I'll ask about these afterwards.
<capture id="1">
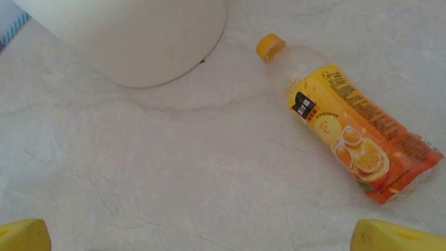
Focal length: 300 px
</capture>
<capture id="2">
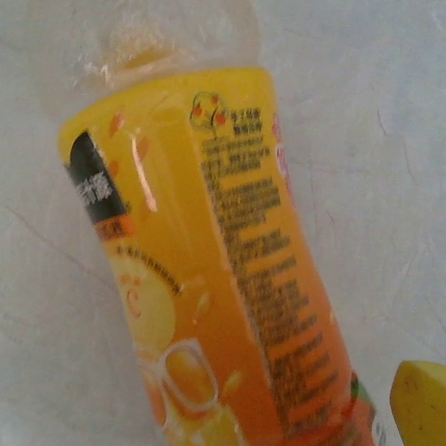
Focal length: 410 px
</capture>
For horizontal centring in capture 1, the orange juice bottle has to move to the left.
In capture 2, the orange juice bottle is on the left.
